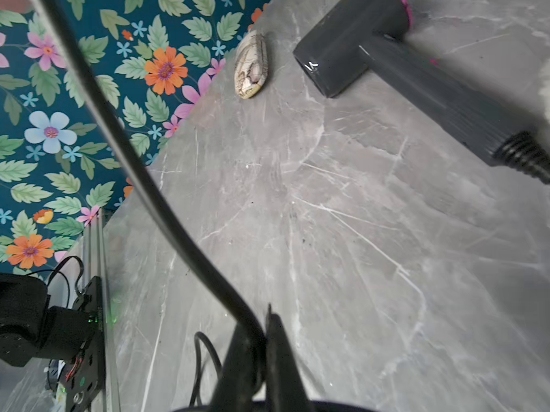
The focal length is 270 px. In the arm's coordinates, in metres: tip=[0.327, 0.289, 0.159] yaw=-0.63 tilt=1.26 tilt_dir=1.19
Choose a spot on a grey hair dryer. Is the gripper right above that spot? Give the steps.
Grey hair dryer: pixel (353, 42)
Going straight down, the gripper lands at: (384, 378)
Gap right in the image ≈ 0.068 m (measured parallel to the ground, though from here the point appears left of the landing spot)
Gap up in the image ≈ 0.267 m
Image right, in the arm's axes = (cos(yaw), sin(yaw)) = (cos(-0.63), sin(-0.63)) = (0.808, -0.589)
Image up, in the arm's axes = (-sin(yaw), cos(yaw)) = (0.589, 0.808)
Move = gap right × image right + gap up × image up = 0.068 × (0.808, -0.589) + 0.267 × (0.589, 0.808) = (0.212, 0.176) m
Goal = tip + move = (0.327, 0.289) + (0.212, 0.176) = (0.539, 0.465) m
Distance to move = √(0.212² + 0.176²) = 0.276 m
Lined up (within 0.02 m)? 0.276 ≥ 0.02, so no
